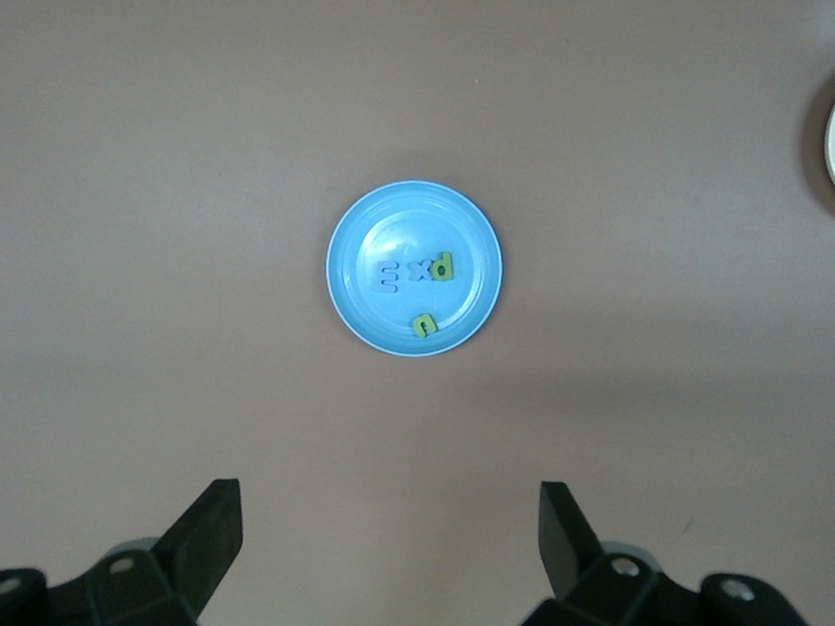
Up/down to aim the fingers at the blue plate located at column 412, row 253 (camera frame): up
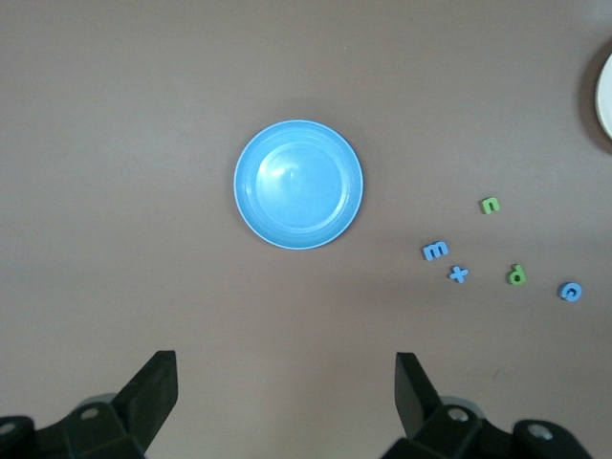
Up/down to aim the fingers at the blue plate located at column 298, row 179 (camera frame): up
